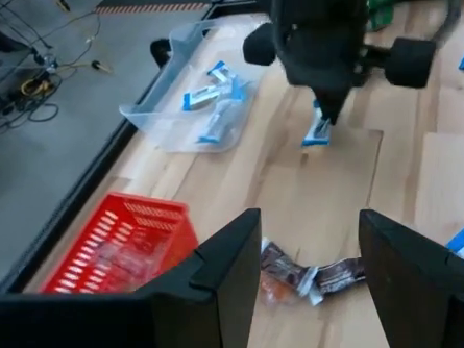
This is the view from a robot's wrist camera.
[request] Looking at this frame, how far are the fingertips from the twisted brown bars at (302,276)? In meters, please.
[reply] 0.197
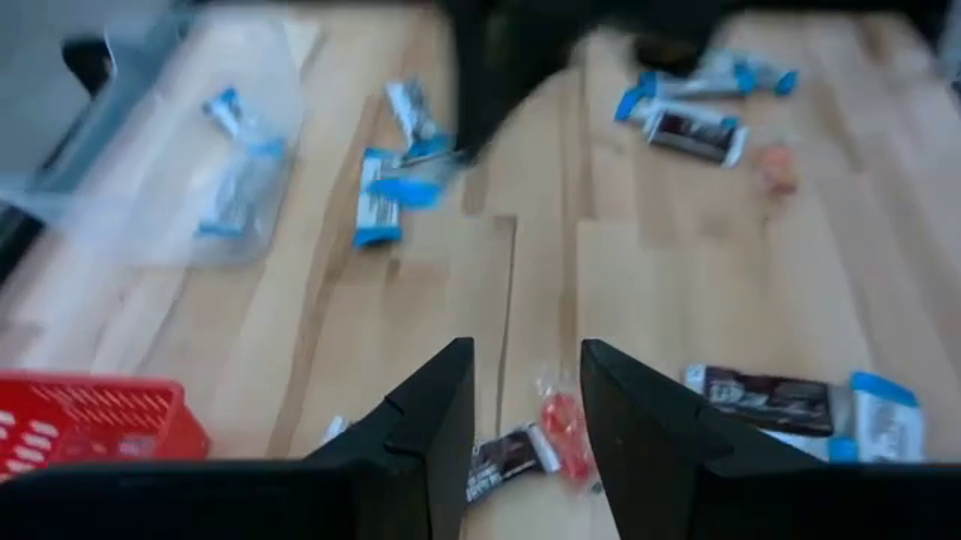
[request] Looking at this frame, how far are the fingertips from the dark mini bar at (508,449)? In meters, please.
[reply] 0.167
